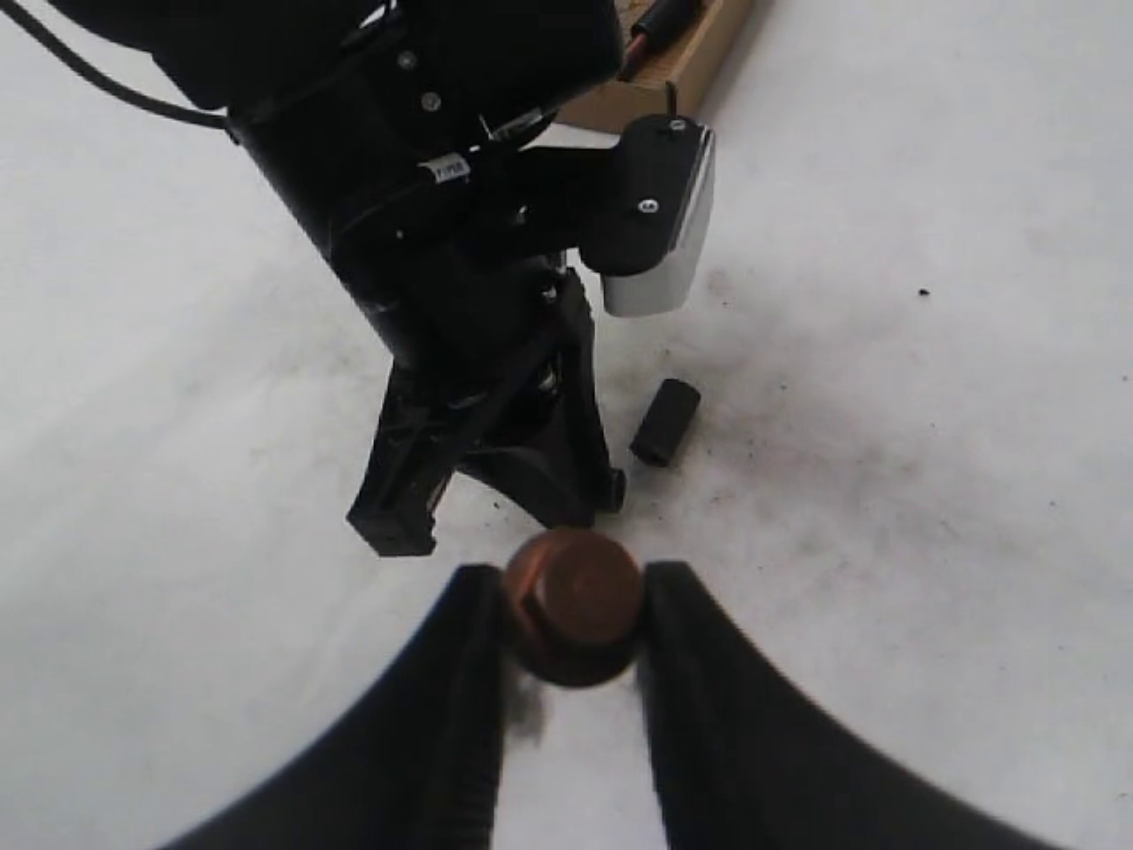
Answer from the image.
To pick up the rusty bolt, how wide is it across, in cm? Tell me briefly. The rusty bolt has a width of 1.7 centimetres.
